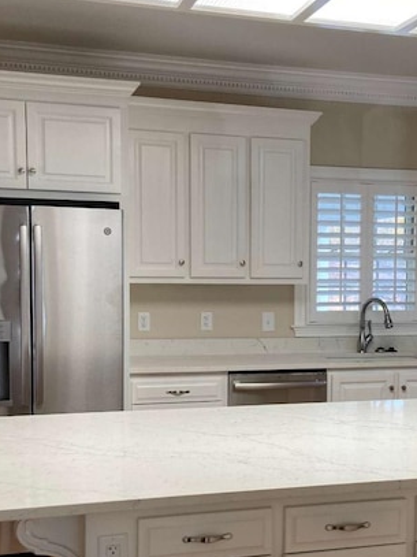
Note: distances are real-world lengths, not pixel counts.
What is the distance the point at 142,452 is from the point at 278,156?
2.84 metres

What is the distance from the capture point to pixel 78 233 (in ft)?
14.1

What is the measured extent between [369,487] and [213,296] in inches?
123

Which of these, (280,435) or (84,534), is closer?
(84,534)

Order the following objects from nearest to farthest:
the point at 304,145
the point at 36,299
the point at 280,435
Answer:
the point at 280,435 → the point at 36,299 → the point at 304,145

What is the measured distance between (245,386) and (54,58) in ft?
6.89

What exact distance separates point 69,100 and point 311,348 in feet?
6.89

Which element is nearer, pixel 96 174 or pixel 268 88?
pixel 96 174

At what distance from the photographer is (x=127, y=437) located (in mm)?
2669

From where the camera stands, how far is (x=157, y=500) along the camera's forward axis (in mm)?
2009

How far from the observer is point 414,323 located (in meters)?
5.51

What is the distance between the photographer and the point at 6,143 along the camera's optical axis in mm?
4315

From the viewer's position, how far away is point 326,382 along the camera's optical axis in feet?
15.3

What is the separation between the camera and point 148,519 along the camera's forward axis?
208cm

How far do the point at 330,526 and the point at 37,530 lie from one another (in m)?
0.75

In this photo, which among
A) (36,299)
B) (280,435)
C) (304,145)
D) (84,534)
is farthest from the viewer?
(304,145)

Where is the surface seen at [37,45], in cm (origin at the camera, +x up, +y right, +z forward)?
(125, -92, 483)

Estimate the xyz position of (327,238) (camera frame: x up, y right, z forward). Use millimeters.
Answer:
(251, 759, 5379)

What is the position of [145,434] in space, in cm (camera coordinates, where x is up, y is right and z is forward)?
(-50, -20, 271)

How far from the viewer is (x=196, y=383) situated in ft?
14.9

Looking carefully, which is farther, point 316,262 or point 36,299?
point 316,262

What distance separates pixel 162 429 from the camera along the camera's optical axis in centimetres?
279

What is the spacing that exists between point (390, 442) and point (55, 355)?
7.02ft
